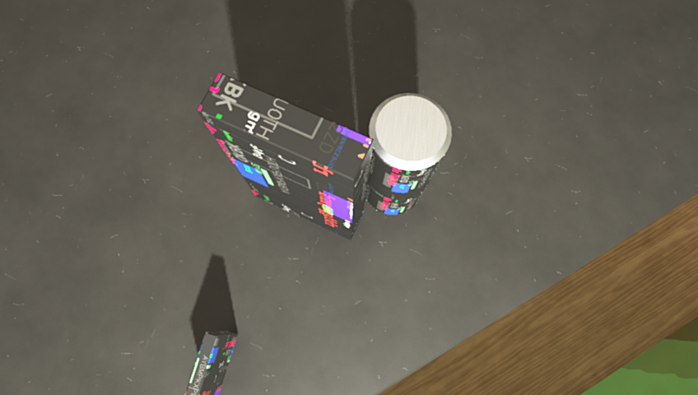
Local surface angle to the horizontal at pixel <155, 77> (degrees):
0 degrees
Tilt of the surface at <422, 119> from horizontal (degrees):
0 degrees
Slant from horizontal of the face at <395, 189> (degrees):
90 degrees
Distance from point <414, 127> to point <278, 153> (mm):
92 mm
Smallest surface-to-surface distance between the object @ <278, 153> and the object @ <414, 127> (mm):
10 mm
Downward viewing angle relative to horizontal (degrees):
75 degrees
